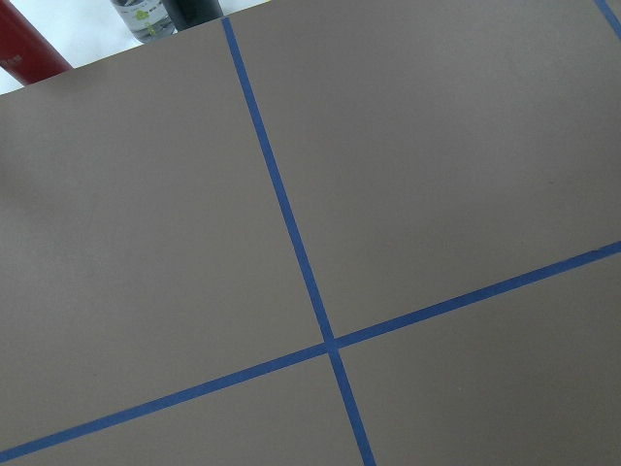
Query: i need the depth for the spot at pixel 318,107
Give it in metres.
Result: 0.496
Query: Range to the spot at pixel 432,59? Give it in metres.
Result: 0.497
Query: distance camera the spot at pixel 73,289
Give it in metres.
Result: 0.468
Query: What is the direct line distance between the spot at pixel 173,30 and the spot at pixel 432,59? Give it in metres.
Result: 0.373
